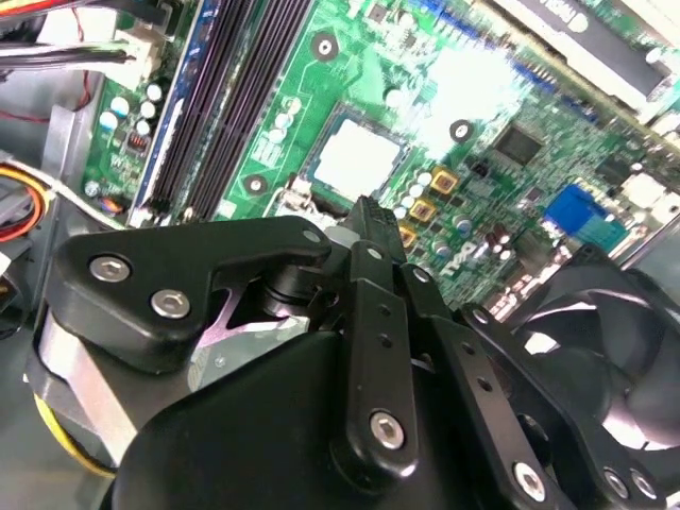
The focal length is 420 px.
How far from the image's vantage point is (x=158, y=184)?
206 mm

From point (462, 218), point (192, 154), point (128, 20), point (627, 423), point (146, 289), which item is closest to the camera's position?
point (146, 289)

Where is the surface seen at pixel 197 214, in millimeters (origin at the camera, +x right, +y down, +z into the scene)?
(-75, -20, 221)

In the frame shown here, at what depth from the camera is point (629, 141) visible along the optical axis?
0.670 ft

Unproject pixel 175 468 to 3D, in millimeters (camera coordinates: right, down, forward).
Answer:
(-20, 27, 52)

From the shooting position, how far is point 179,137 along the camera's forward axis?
0.646ft

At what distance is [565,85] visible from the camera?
141mm

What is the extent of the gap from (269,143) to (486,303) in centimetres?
16.2

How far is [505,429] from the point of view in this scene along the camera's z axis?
76mm

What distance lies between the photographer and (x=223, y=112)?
192 mm

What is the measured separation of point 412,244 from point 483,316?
0.387ft

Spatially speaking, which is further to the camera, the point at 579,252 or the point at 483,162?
the point at 483,162

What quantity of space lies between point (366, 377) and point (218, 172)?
16.3 centimetres

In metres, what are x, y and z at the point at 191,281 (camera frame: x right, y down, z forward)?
(-0.028, 0.005, 0.079)

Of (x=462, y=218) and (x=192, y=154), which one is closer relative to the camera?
(x=192, y=154)

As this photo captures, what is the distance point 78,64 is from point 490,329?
164 mm

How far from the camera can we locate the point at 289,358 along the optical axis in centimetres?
7.7

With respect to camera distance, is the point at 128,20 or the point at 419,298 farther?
the point at 128,20

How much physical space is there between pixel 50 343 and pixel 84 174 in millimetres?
169

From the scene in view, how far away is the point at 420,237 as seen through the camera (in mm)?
235

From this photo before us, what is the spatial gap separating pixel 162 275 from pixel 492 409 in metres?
0.067

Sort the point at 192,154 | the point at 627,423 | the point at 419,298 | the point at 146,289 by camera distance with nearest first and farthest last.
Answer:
the point at 146,289, the point at 419,298, the point at 627,423, the point at 192,154

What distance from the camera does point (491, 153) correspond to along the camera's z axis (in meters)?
0.210
